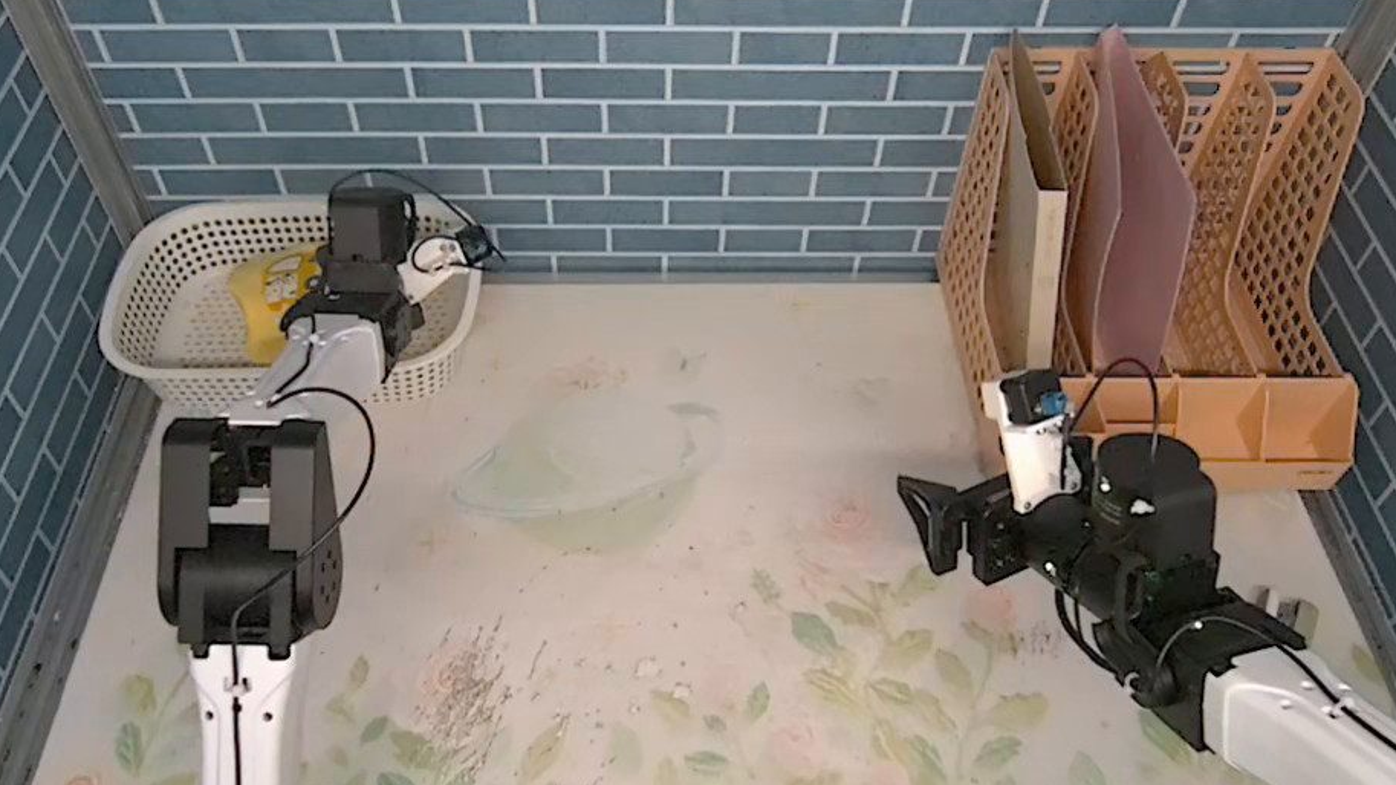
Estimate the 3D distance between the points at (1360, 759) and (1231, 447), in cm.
57.9
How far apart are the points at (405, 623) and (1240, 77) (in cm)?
91.8
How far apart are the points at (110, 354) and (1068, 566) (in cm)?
85.5
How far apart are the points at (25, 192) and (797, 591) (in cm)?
77.8
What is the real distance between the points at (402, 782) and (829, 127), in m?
0.715
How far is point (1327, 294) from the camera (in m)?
1.117
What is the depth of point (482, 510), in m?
1.050
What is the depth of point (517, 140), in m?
1.131
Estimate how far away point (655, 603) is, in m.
0.990
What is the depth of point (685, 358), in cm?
116.3
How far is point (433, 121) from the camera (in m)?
1.110
